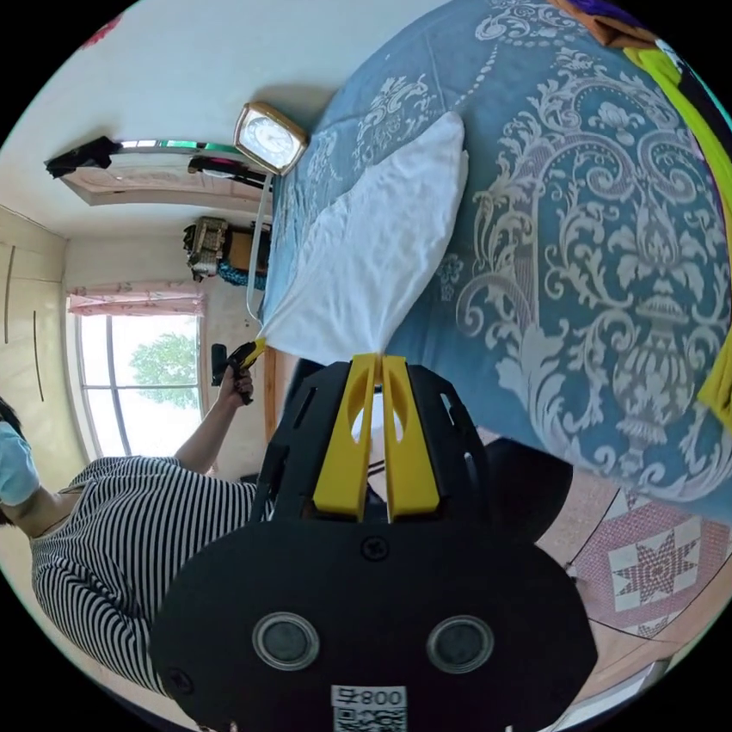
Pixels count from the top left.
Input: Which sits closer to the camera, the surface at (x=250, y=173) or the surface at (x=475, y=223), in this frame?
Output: surface at (x=475, y=223)
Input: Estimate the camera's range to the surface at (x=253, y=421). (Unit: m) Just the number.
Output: 4.00
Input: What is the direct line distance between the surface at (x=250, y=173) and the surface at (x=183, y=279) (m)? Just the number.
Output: 2.47
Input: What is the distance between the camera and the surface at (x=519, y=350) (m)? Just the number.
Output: 0.22
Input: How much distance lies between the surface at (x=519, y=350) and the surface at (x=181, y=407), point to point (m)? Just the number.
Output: 4.72
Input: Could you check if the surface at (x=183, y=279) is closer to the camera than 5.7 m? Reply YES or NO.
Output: YES
